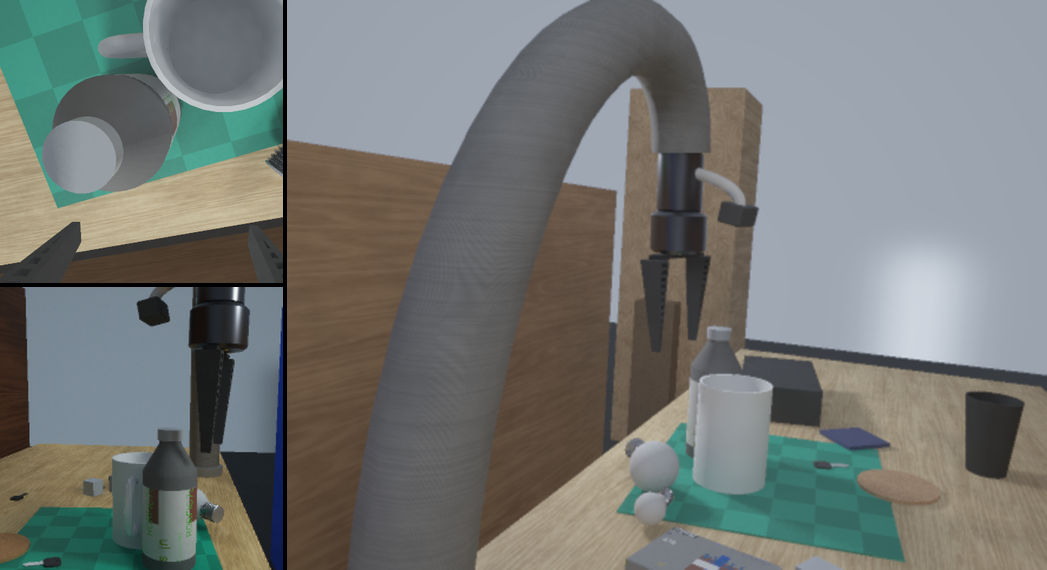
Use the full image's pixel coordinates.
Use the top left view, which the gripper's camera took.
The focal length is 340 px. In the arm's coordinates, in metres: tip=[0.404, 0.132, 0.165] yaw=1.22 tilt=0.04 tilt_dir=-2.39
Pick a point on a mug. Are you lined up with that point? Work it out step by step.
Mug: pixel (219, 48)
Going straight down, the gripper lands at: (180, 161)
Offset right in the picture ≈ 0.029 m
Offset up in the picture ≈ 0.097 m
Picture right, in the arm's axes = (cos(yaw), sin(yaw)) = (cos(1.22), sin(1.22)) = (0.344, 0.939)
Picture up, in the arm's axes = (-sin(yaw), cos(yaw)) = (-0.939, 0.344)
Move = offset right × picture right + offset up × picture up = 0.029 × (0.344, 0.939) + 0.097 × (-0.939, 0.344) = (-0.081, 0.061) m
Goal = tip + move = (0.404, 0.132) + (-0.081, 0.061) = (0.323, 0.193) m
Distance to move = √((-0.081)² + 0.061²) = 0.101 m
Lined up (within 0.02 m)? 0.101 ≥ 0.02, so no
